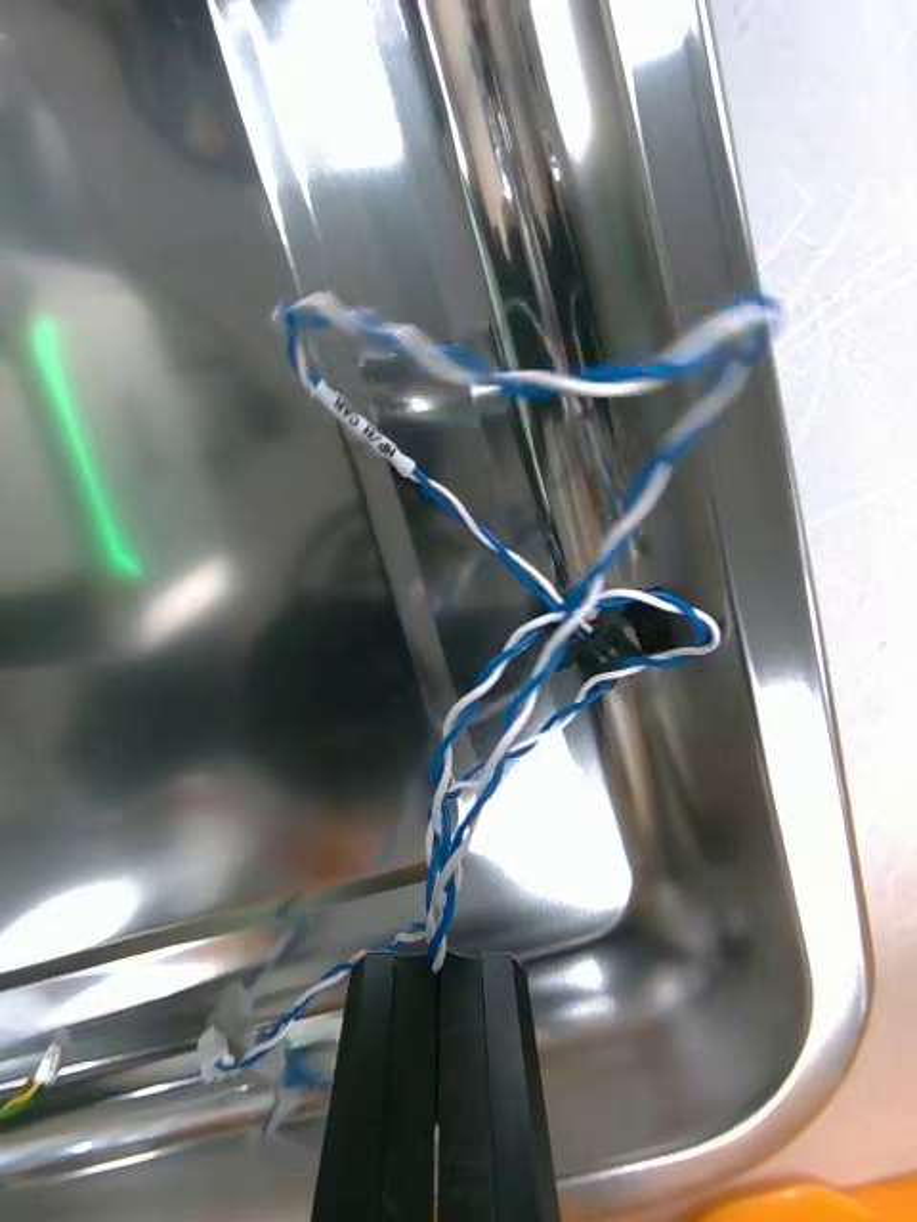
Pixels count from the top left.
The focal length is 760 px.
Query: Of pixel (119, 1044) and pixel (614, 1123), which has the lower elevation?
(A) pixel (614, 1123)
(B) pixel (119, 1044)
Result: B
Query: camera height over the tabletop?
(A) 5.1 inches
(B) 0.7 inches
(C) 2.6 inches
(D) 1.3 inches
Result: A
